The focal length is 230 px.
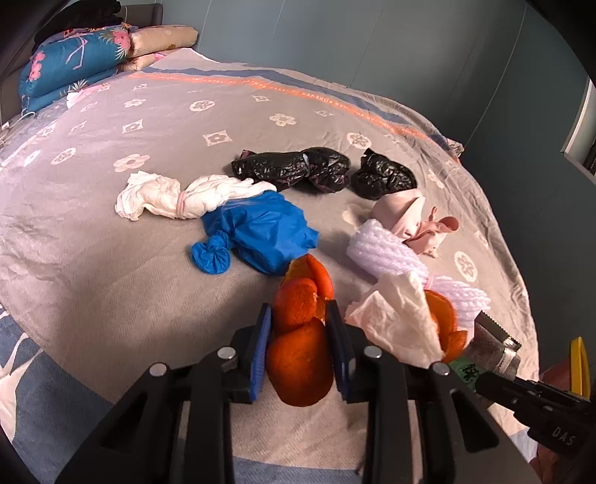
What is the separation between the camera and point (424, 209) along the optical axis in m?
0.290

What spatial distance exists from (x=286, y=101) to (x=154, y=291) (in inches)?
17.71

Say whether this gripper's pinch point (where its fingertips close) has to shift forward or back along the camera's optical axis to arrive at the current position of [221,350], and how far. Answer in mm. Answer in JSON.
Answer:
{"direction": "back", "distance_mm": 50}

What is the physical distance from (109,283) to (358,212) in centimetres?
24.1

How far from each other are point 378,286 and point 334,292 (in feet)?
0.113

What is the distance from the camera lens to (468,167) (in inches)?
41.81

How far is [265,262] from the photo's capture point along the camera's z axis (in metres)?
0.152

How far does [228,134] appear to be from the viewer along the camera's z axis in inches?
11.06

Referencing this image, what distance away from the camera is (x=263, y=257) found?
149 millimetres

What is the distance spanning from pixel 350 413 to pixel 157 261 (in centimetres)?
16.5

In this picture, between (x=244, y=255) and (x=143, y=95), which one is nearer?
(x=244, y=255)

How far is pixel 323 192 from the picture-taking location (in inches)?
9.66

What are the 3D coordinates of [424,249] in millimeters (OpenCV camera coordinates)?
(132, -4, 213)

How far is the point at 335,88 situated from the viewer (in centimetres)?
54.5

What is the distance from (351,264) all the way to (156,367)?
0.161m

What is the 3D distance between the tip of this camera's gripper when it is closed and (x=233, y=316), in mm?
41

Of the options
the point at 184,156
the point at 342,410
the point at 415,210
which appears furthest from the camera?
the point at 184,156

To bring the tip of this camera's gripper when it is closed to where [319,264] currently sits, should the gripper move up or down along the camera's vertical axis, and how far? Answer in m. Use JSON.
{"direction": "up", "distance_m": 0.028}

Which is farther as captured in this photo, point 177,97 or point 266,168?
point 177,97

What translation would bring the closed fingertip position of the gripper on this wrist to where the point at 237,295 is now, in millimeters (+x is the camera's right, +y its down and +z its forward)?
(-40, -7, 16)

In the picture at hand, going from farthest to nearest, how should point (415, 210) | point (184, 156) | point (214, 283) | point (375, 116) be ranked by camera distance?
point (375, 116), point (184, 156), point (415, 210), point (214, 283)

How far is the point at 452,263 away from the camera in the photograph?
0.775 feet

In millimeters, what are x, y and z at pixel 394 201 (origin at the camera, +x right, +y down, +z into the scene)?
(93, -50, 203)

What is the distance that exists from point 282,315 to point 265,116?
34.6 cm

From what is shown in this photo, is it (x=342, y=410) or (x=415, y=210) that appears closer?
(x=342, y=410)

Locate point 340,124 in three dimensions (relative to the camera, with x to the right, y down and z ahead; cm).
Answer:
(7.9, -23.8, 37.3)

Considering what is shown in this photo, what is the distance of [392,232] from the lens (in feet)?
0.650
